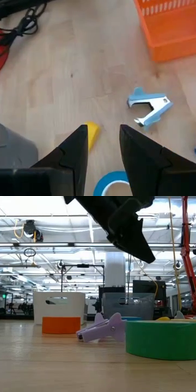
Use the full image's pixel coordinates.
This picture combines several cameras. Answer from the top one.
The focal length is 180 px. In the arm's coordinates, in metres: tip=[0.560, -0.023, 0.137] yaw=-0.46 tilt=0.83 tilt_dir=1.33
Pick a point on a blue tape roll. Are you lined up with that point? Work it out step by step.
Blue tape roll: pixel (111, 187)
Going straight down, the gripper lands at: (118, 158)
Offset right in the image ≈ -0.010 m
Offset up in the image ≈ -0.032 m
Image right, in the arm's axes = (cos(yaw), sin(yaw)) = (cos(-0.46), sin(-0.46)) = (0.896, -0.444)
Image up, in the arm's axes = (-sin(yaw), cos(yaw)) = (0.444, 0.896)
Move = offset right × image right + offset up × image up = -0.010 × (0.896, -0.444) + (-0.032) × (0.444, 0.896) = (-0.023, -0.024) m
New position = tip + move = (0.560, -0.023) + (-0.023, -0.024) = (0.537, -0.047) m
Distance to move = √((-0.023)² + (-0.024)²) = 0.033 m
Lined up (within 0.02 m)? 0.033 ≥ 0.02, so no
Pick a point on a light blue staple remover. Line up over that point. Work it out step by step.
Light blue staple remover: pixel (150, 106)
Going straight down, the gripper lands at: (118, 158)
Offset right in the image ≈ 0.048 m
Offset up in the image ≈ 0.065 m
Image right, in the arm's axes = (cos(yaw), sin(yaw)) = (cos(-0.46), sin(-0.46)) = (0.896, -0.444)
Image up, in the arm's axes = (-sin(yaw), cos(yaw)) = (0.444, 0.896)
Move = offset right × image right + offset up × image up = 0.048 × (0.896, -0.444) + 0.065 × (0.444, 0.896) = (0.072, 0.037) m
New position = tip + move = (0.560, -0.023) + (0.072, 0.037) = (0.632, 0.014) m
Distance to move = √(0.072² + 0.037²) = 0.081 m
Lined up already (within 0.02 m)? 0.081 ≥ 0.02, so no
